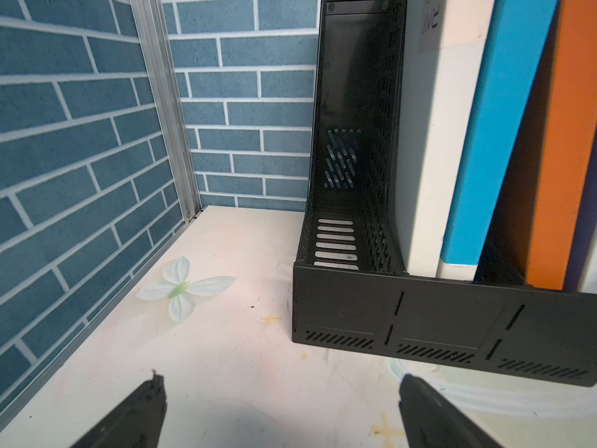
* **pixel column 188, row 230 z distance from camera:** 410mm
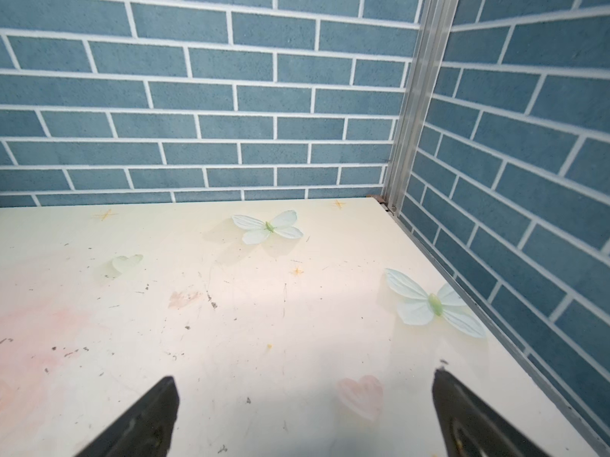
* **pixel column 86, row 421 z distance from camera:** 169mm
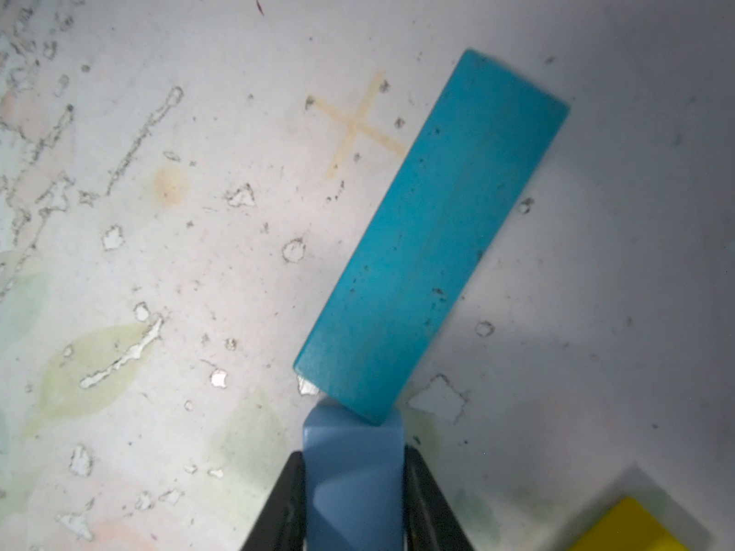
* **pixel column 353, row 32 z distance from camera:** 93mm
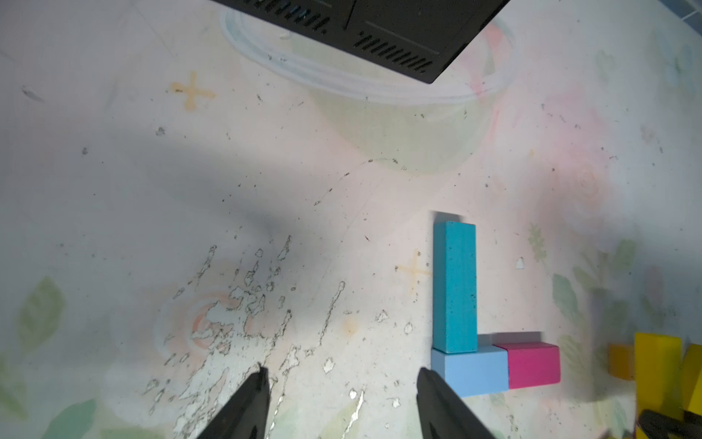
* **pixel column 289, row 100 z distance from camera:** 171mm
